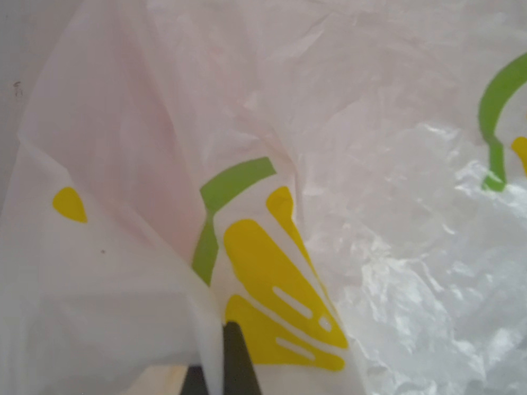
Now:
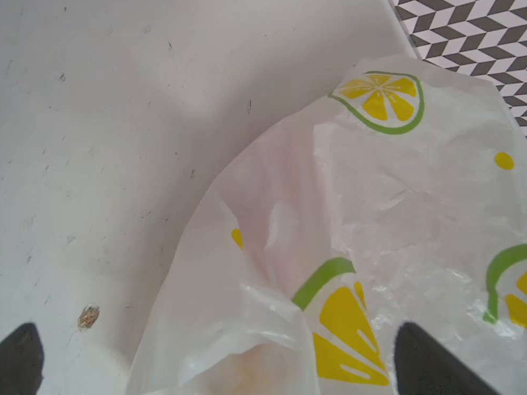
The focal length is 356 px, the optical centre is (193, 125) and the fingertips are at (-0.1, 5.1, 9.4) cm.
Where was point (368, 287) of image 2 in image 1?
[297, 193]
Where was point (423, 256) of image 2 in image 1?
[375, 115]
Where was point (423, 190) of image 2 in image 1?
[359, 8]
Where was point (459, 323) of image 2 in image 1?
[447, 207]
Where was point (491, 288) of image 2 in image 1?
[490, 135]
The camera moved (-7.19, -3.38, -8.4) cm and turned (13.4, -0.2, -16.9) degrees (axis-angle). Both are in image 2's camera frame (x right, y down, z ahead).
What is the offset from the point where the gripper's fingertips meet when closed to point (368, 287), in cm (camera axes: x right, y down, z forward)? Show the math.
Match in image 1: (297, 193)
Lens distortion: small
With the camera's turn undone = (297, 193) rotated by (-13.4, 0.2, 16.9) degrees = (268, 315)
Parallax in x = 268 - 368 = -100 px
Pixels from centre = 268 - 193 = 75 px
Depth = (focal length · move right - pixels from centre · move ahead) / parallax = (356 · (-7.19) - 75 · (-8.4)) / (-100) = (-2559.64 - (-630)) / (-100) = -1929.64 / (-100) = 19.3 cm
Right of the camera ≈ 9.4 cm
Down from the camera ≈ 8.2 cm
Offset = (right, down, depth) - fingertips = (9.4, 8.2, 19.3) - (-0.1, 5.1, 9.4) = (9.5, 3.1, 9.9) cm
Between the fingers? no
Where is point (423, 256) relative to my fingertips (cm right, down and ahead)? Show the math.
Match in image 1: (375, 115)
Lens distortion: small
With the camera's turn undone = (375, 115) rotated by (-13.4, 0.2, 16.9) degrees = (366, 255)
Parallax in x = 366 - 423 = -57 px
Pixels from centre = 366 - 193 = 173 px
Depth = (focal length · move right - pixels from centre · move ahead) / parallax = (356 · (-7.19) - 173 · (-8.4)) / (-57) = (-2559.64 - (-1453.2)) / (-57) = -1106.44 / (-57) = 19.4 cm
Right of the camera ≈ 12.4 cm
Down from the camera ≈ 6.6 cm
Offset = (right, down, depth) - fingertips = (12.4, 6.6, 19.4) - (-0.1, 5.1, 9.4) = (12.5, 1.5, 10.0) cm
Between the fingers? no
